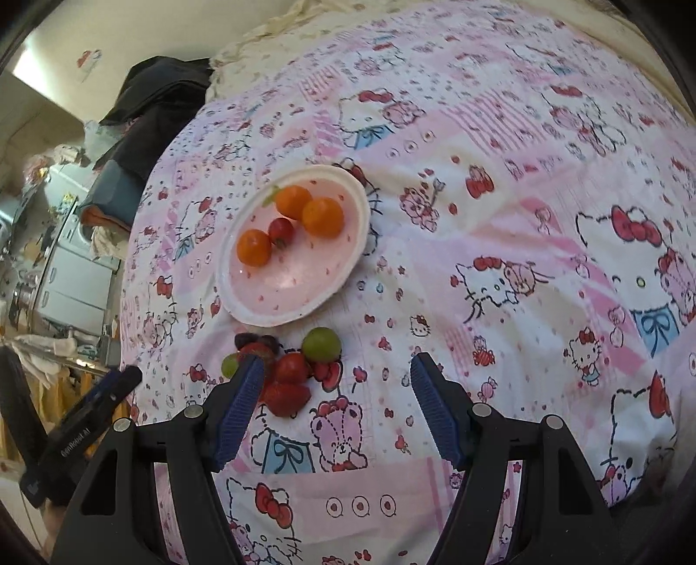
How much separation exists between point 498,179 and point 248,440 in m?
0.326

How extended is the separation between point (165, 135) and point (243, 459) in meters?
1.005

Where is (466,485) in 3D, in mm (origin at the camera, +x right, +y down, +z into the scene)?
(29, 44, 43)

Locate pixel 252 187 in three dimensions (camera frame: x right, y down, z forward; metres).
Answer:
(-0.121, -0.145, 0.352)

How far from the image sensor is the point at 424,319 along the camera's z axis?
193 mm

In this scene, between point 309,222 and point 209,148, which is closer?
point 309,222

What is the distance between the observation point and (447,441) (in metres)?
0.065

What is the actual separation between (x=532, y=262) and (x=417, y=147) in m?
0.165

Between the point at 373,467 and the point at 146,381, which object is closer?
the point at 373,467

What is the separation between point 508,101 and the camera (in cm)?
20.1

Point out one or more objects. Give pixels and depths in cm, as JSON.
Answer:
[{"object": "pink oval plate", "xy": [287, 300], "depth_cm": 27.4}, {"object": "cherry tomato", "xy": [281, 230], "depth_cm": 28.7}]

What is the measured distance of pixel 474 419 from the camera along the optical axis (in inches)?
2.58

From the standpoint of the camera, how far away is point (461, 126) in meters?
0.221

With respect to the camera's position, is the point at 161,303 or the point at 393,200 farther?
the point at 161,303

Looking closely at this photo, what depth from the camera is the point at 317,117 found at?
35.4 centimetres

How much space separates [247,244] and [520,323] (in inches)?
10.92

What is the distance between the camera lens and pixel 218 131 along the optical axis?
52.0cm

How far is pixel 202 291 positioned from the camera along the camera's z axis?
0.337 m
